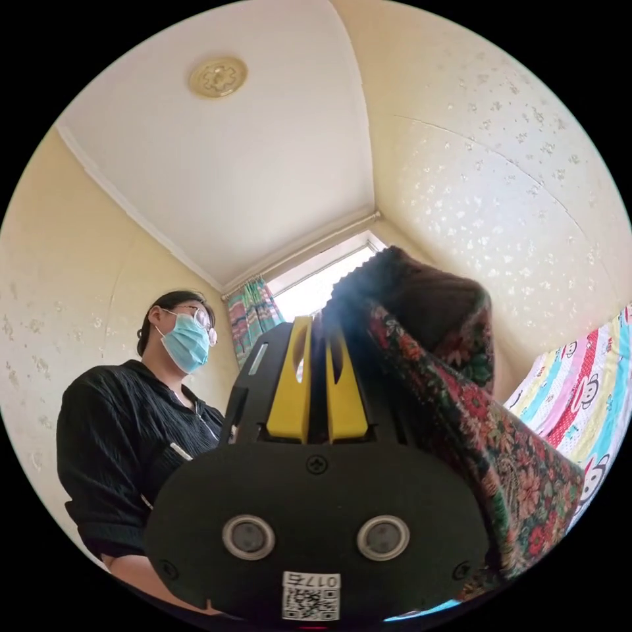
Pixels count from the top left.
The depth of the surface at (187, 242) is 1.69 meters.
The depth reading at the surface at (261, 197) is 1.67 meters.
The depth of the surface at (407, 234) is 1.98 meters.
